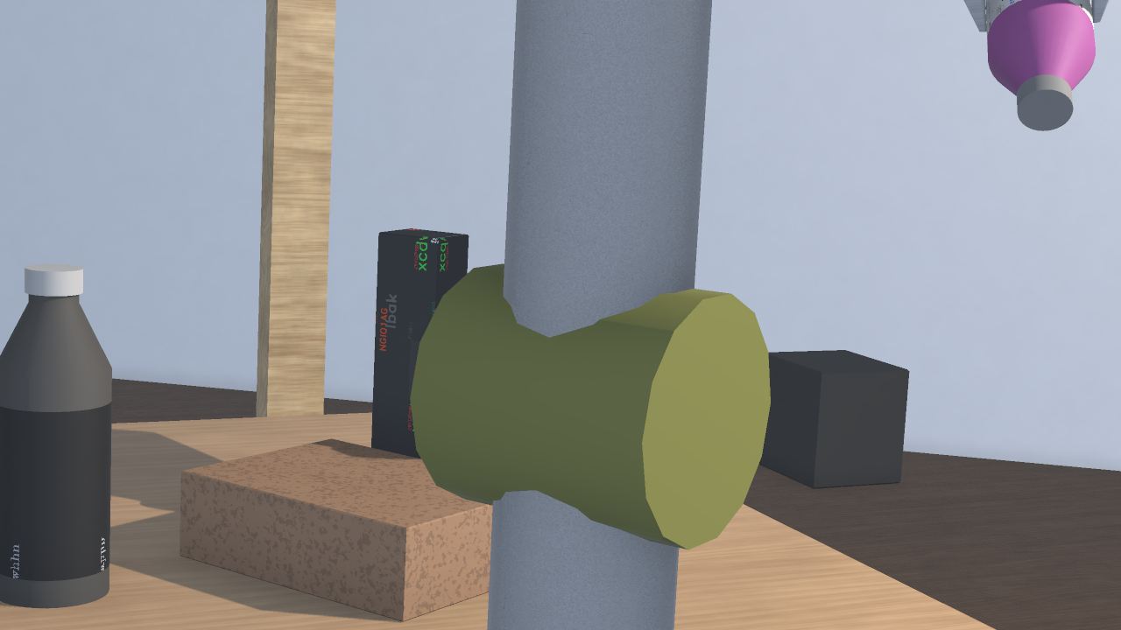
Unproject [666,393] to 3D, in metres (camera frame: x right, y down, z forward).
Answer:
(0.038, 0.028, 0.643)

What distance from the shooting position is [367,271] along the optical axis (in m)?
4.77

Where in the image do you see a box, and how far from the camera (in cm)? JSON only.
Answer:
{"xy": [339, 528], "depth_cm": 98.0}

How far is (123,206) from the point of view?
192.39 inches

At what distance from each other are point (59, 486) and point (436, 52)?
3.78 m

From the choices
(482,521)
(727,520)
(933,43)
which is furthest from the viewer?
(933,43)

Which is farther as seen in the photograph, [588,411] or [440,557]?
[440,557]

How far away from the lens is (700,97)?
26.36 inches

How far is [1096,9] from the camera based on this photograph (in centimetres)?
103.6

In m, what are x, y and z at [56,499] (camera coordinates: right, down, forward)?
(-0.264, 0.097, 0.946)

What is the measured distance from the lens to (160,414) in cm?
453.9

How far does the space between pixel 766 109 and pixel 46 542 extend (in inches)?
145.23

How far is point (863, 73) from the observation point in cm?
443.7

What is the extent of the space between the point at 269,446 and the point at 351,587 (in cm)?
38.6

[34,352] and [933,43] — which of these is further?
[933,43]

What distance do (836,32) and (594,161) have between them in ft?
12.78

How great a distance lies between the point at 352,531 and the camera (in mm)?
975

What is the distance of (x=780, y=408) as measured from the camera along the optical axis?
166.00 inches
